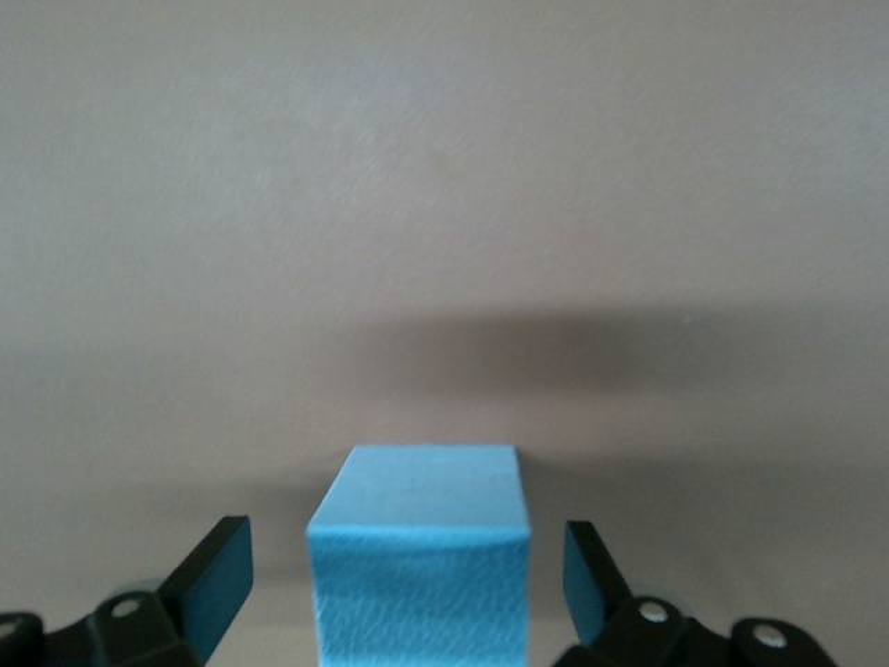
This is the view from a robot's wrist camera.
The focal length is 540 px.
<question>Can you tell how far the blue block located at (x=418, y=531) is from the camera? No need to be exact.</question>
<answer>approximately 14 cm</answer>
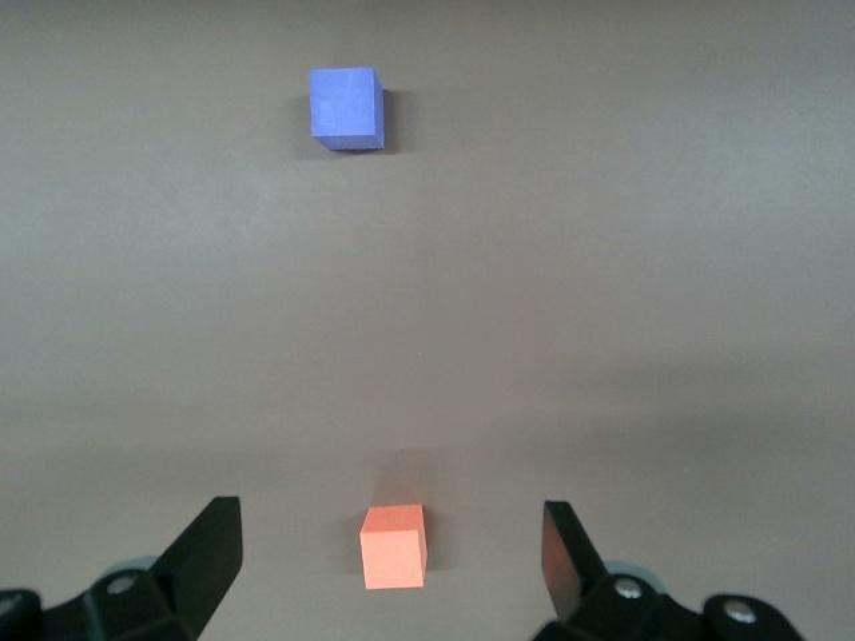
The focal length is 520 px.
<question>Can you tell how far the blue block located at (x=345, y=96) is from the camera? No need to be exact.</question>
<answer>approximately 47 cm</answer>
